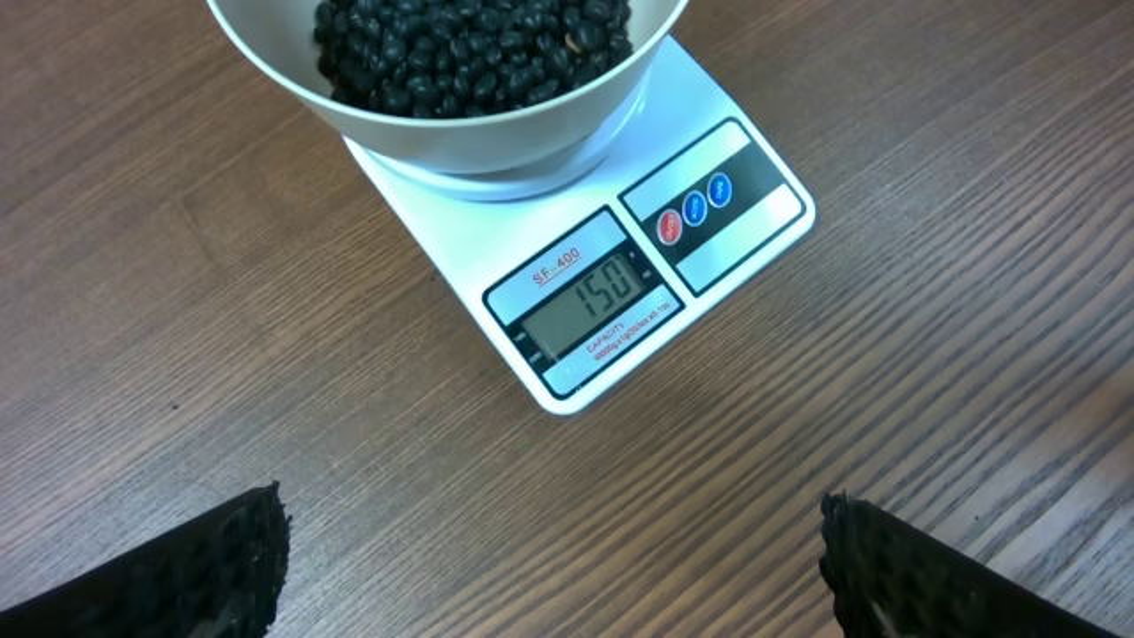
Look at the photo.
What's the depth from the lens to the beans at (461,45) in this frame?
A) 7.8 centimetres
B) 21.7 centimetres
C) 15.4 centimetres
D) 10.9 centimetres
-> B
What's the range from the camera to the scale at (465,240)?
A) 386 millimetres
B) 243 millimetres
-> B
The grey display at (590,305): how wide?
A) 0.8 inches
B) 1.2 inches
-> A
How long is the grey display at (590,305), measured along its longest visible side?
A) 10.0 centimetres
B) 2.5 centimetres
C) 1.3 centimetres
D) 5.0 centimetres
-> D
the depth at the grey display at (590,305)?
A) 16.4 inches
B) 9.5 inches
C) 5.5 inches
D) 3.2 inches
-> B
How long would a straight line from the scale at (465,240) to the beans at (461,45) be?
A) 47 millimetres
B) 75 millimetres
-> B
